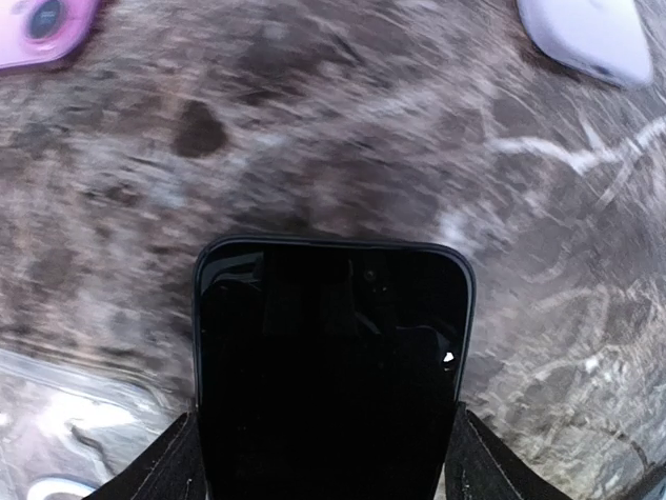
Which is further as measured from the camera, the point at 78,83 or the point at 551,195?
the point at 551,195

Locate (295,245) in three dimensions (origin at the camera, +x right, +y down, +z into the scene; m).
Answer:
(-0.009, -0.001, 0.088)

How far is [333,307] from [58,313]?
0.08m

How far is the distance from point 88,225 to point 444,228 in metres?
0.10

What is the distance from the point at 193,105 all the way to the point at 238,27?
1.06 inches

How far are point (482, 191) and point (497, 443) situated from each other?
0.07 m

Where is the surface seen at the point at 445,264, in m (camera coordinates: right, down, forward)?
(0.030, 0.004, 0.093)

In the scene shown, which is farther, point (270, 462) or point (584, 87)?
point (584, 87)

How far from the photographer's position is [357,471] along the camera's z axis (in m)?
0.09

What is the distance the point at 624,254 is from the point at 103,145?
19.7 centimetres

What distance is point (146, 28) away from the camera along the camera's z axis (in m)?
0.08

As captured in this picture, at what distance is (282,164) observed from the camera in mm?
94

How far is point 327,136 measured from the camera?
0.10 meters

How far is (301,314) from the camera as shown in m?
0.09

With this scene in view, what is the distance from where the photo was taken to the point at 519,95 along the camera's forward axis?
106 mm

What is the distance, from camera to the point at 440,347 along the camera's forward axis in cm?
9.3

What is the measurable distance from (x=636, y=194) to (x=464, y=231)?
0.10m

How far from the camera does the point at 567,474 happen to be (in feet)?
0.42

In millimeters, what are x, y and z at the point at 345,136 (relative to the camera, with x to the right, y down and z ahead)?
(4, -31, 96)

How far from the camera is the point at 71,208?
0.08 metres

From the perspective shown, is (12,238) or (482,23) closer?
(12,238)
